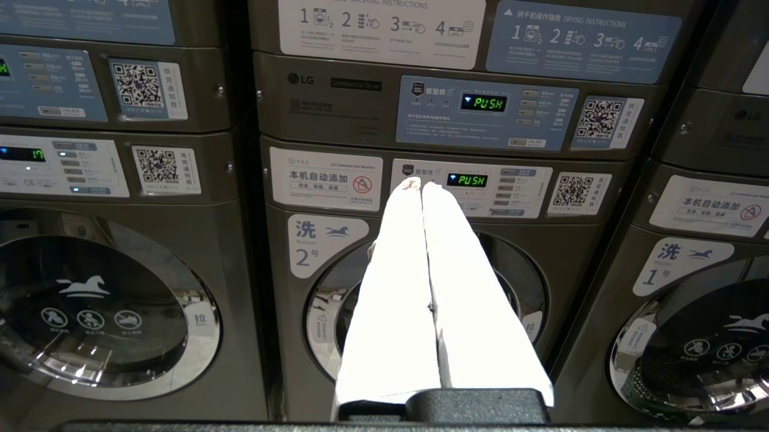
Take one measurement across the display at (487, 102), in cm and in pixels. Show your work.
Physical size: about 6.8 cm
Endpoints: (462, 101), (506, 104)
Size in the image = sqrt((506 - 462)^2 + (104 - 101)^2) = 44 px
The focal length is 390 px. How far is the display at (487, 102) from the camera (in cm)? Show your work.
Distance = focal length * physical size / size in the image = 390 * 6.8 / 44 = 60.3 cm
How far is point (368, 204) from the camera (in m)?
0.685
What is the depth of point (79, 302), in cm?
81.0
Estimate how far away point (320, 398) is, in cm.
97.6
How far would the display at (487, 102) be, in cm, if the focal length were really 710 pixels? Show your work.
Distance = focal length * physical size / size in the image = 710 * 6.8 / 44 = 109.7 cm
